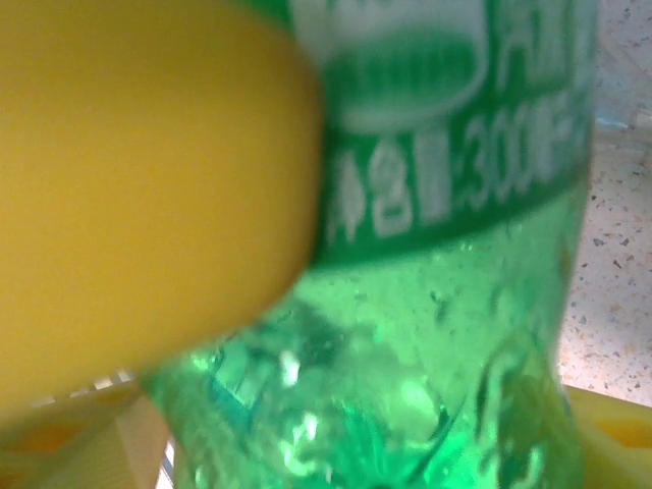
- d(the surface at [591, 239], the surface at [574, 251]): 9 millimetres
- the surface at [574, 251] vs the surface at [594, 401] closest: the surface at [594, 401]
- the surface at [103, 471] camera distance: 67 millimetres
